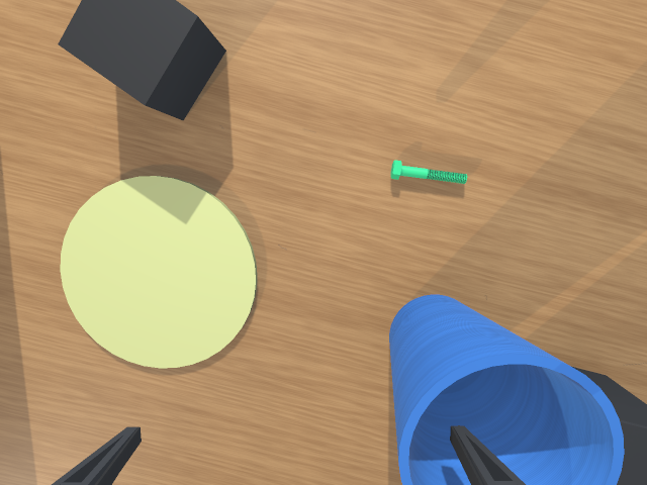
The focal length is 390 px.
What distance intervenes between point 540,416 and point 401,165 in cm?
11.7

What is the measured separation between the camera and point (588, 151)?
186mm

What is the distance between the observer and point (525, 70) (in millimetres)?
181

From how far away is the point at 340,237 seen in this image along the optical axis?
196 mm

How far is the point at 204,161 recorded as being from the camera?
0.630 ft

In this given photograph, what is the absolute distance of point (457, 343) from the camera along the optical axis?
4.98 inches

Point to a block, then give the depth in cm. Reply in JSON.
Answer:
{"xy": [146, 50], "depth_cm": 14.7}

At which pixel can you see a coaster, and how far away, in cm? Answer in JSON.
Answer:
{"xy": [159, 271], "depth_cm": 19.8}

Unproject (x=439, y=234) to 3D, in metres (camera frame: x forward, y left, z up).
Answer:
(0.195, -0.058, 0.004)

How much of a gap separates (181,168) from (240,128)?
3.6cm

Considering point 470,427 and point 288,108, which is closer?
point 470,427

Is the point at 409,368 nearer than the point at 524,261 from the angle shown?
Yes

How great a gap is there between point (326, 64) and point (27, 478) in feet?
0.93

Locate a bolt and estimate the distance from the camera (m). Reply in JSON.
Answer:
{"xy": [426, 173], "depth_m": 0.184}

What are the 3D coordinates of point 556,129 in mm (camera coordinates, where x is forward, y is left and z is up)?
(185, -112, 54)

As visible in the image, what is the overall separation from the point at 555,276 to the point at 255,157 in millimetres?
163

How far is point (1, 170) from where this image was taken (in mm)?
196

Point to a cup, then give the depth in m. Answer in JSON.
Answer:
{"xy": [493, 401], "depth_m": 0.170}

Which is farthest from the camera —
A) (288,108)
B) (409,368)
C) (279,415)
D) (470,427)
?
(279,415)

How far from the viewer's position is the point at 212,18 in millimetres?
182

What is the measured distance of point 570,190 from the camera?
19.0cm
